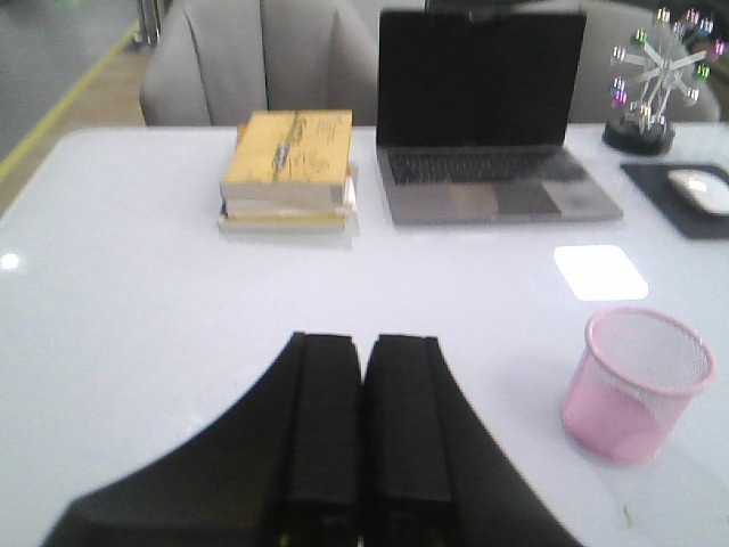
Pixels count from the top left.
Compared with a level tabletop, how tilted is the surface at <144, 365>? ~0 degrees
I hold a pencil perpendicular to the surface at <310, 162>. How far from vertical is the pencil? ~3 degrees
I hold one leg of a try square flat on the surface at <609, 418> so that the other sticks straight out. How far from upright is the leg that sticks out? ~87 degrees
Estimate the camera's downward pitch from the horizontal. ~40 degrees
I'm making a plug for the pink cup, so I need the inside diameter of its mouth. ~80 millimetres
